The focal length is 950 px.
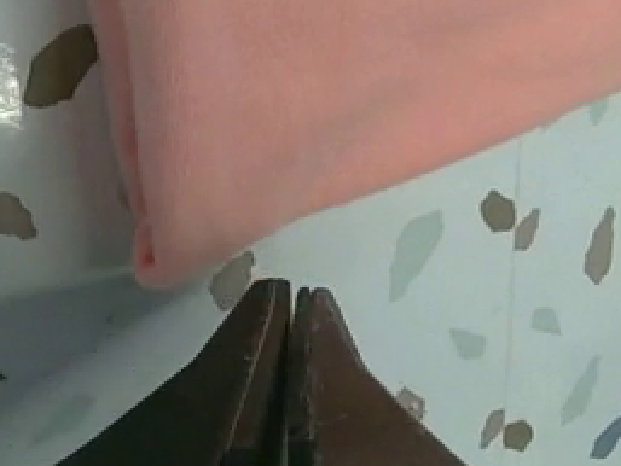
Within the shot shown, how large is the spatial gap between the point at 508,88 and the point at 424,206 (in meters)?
0.030

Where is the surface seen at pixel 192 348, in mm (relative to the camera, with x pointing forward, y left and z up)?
(166, 20, -20)

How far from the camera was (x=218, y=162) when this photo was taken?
0.444 feet

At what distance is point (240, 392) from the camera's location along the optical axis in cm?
9.9

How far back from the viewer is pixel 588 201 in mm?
229

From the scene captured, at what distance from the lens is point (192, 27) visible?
124 mm

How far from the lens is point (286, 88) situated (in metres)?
0.139

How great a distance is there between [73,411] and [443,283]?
0.084 meters

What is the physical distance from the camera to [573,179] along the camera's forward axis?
0.222 metres

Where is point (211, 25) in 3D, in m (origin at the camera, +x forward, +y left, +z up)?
(0.126, 0.013, 0.028)

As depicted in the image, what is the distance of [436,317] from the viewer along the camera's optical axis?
0.677 feet

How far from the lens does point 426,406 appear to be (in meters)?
0.214

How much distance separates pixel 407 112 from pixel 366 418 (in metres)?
0.079

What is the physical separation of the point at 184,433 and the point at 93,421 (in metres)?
0.075

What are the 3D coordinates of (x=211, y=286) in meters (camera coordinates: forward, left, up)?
(0.165, 0.017, -0.009)

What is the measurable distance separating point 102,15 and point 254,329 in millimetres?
47

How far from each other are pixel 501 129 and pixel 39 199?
89mm

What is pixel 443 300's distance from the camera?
206 mm
